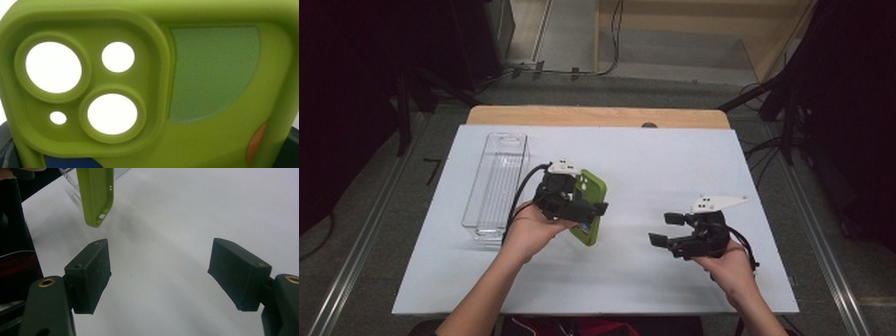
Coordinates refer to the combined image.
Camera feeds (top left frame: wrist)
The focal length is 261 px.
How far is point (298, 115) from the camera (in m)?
0.305
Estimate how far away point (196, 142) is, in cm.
7.6
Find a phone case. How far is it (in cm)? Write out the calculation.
Position in the image: (160, 130)
Opposite edges: (9, 124), (291, 124)
Apparent size = 291 − 9 = 282 px
Physical size ≈ 7.9 cm
Distance = focal length × physical size / apparent size = 261 × 7.9 / 282 = 7.3 cm
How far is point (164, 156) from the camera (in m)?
0.078
